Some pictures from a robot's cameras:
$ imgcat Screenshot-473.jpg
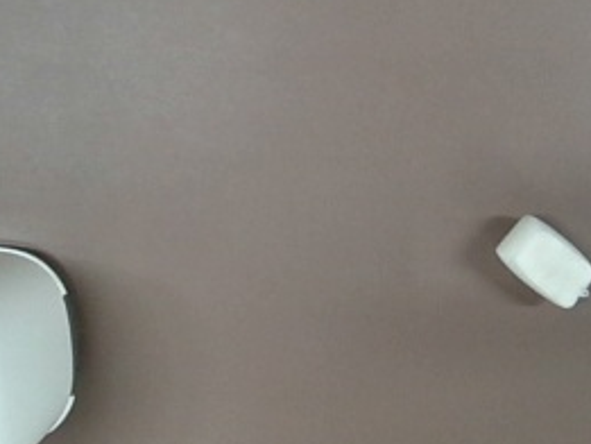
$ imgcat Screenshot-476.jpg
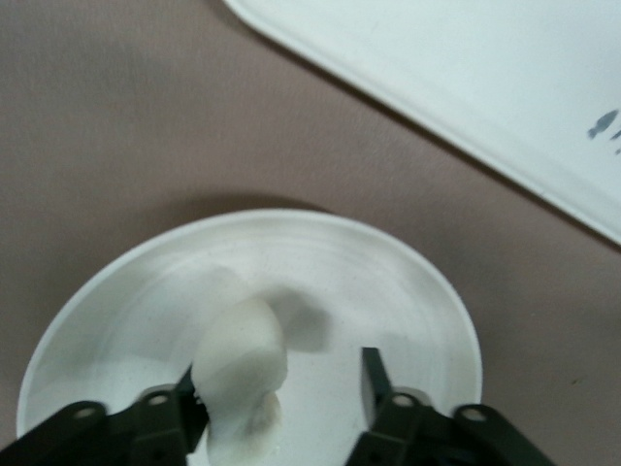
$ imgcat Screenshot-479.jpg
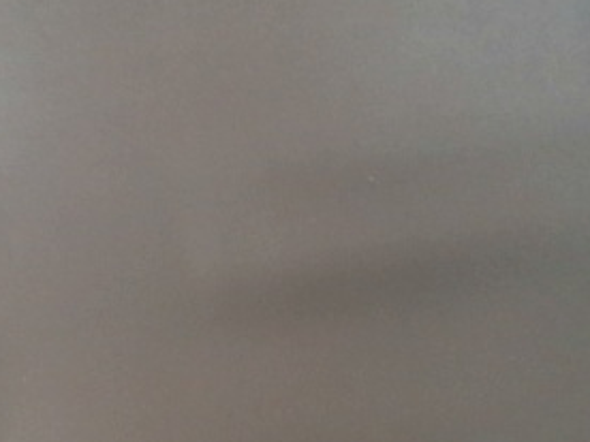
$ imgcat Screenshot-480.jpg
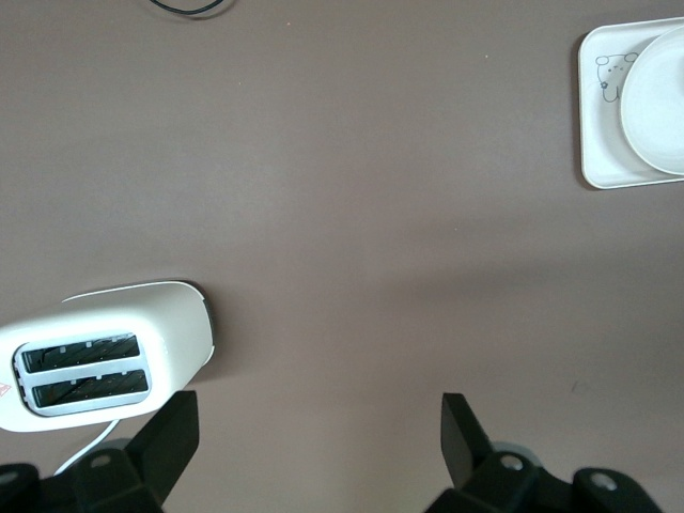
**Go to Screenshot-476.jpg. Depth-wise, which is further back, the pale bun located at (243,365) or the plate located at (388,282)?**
The plate

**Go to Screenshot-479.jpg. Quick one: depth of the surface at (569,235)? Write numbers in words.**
Sixty-six centimetres

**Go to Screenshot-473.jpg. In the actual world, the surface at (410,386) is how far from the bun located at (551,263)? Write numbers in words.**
Thirteen centimetres

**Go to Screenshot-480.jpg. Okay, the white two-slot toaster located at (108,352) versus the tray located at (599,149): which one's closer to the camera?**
The white two-slot toaster

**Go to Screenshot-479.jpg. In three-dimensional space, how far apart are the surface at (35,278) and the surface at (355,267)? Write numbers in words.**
Twenty-four centimetres

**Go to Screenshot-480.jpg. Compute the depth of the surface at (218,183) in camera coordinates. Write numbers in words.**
Fifty-nine centimetres

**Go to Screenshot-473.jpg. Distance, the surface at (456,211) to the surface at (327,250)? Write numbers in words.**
Nine centimetres

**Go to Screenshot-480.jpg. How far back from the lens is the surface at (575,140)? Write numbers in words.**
Fifty-nine centimetres

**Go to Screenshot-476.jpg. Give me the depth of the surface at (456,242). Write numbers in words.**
Eighteen centimetres

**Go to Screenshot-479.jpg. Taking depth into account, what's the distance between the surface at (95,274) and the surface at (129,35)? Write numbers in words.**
Seventeen centimetres

